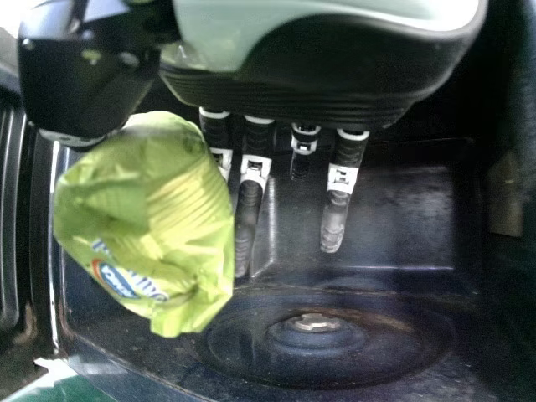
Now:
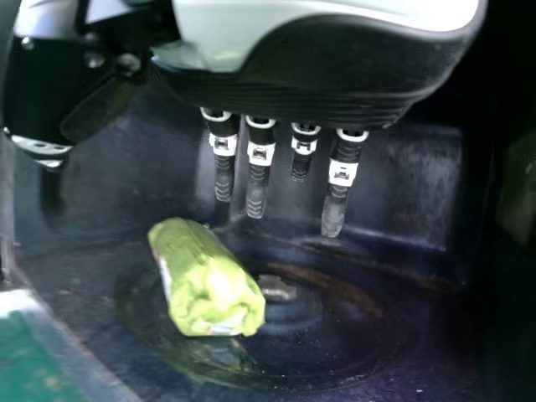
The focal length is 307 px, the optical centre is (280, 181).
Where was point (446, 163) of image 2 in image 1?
[440, 196]
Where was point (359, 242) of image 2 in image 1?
[375, 277]
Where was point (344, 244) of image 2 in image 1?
[362, 282]
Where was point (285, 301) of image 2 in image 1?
[332, 330]
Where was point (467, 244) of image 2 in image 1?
[470, 260]
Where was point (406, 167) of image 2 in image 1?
[406, 206]
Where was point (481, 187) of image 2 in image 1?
[472, 209]
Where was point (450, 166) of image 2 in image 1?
[444, 197]
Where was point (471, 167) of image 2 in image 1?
[461, 195]
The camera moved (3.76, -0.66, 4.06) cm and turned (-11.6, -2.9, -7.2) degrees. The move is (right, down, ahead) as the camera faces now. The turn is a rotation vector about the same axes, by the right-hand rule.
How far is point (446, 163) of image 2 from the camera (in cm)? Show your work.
Same point in image 1: (440, 196)
Lens distortion: too large to triangulate
Depth: about 28.9 cm
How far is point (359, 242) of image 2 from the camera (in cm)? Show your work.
Same point in image 1: (375, 277)
Lens distortion: too large to triangulate
Depth: about 32.8 cm
